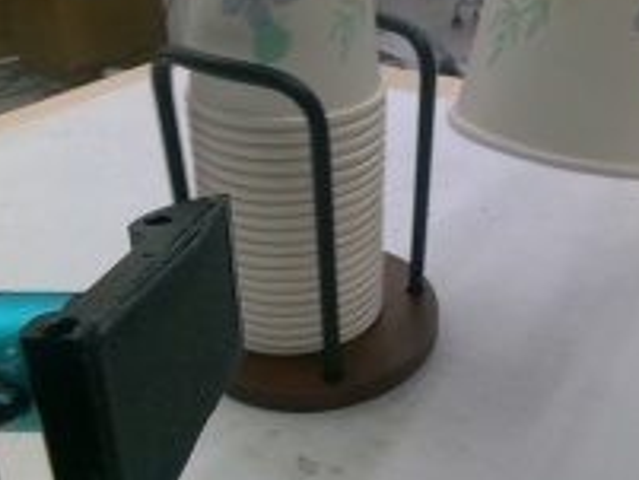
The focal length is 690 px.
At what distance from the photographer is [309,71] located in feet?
0.737

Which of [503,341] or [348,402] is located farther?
[503,341]

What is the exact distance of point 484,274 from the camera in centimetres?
34.2

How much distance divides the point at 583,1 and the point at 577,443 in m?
0.164

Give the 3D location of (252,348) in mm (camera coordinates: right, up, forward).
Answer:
(-25, -42, 281)

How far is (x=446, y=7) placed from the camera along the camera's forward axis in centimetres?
340.2

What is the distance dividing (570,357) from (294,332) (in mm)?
118

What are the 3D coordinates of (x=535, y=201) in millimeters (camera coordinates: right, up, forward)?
(133, 23, 409)

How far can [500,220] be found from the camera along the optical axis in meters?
0.390

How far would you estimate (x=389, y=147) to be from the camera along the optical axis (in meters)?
0.483

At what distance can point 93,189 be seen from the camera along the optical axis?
43.7 cm

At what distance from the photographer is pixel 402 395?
27.1 centimetres

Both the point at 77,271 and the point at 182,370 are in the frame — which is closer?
the point at 182,370

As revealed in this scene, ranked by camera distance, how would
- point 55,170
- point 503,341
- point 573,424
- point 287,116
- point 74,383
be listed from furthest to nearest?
1. point 55,170
2. point 503,341
3. point 573,424
4. point 287,116
5. point 74,383

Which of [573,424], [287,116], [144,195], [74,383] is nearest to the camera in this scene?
[74,383]

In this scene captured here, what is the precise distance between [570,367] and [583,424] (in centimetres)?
3.3

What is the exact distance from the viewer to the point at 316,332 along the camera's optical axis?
27.3 cm

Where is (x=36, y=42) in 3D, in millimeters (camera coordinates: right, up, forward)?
(-1005, 716, 2691)

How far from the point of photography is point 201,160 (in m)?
0.254

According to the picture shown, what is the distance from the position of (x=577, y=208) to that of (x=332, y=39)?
0.236 m

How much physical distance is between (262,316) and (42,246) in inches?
6.40

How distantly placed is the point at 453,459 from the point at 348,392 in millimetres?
47
